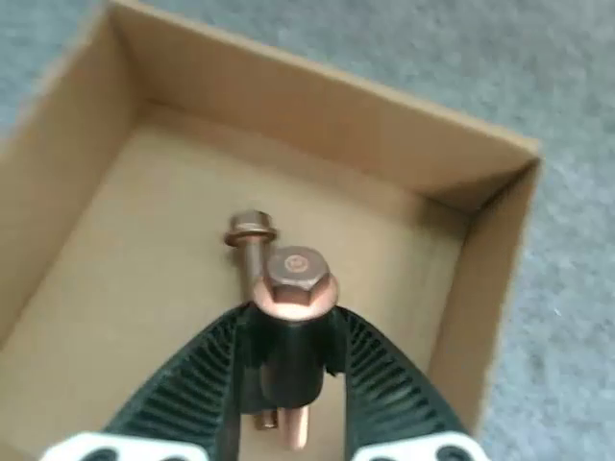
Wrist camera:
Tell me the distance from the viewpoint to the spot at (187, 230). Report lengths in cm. The spot at (187, 230) lies at roughly 17.9 centimetres from the camera.
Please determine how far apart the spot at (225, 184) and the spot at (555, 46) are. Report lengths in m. The spot at (555, 46) lies at a distance from the spot at (225, 184) of about 0.183 metres.
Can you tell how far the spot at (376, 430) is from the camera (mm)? The distance between the lens and the spot at (376, 430) is 80 millimetres.
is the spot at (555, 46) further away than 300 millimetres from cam no
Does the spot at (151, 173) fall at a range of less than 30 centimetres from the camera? yes
